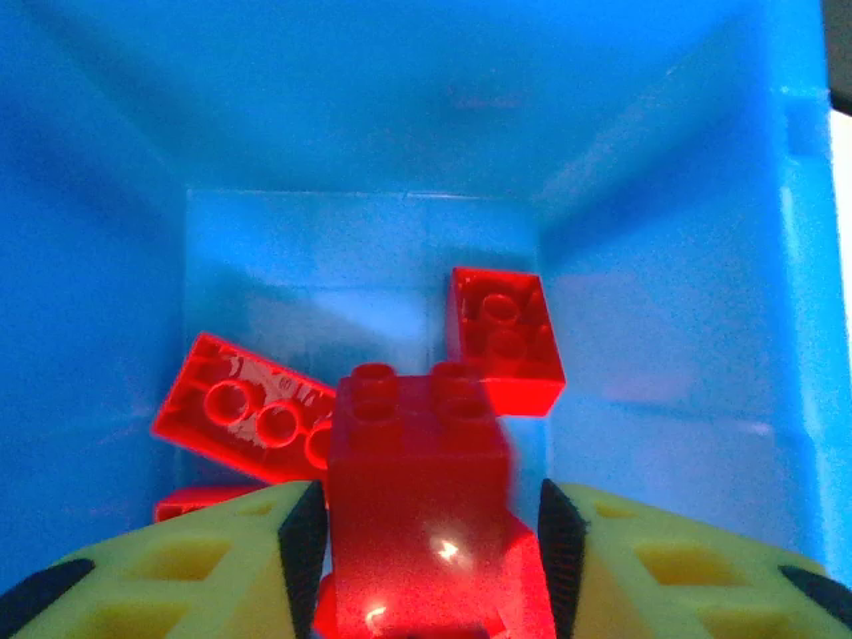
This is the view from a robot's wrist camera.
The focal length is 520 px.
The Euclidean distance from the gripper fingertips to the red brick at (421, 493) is 0.7 cm.
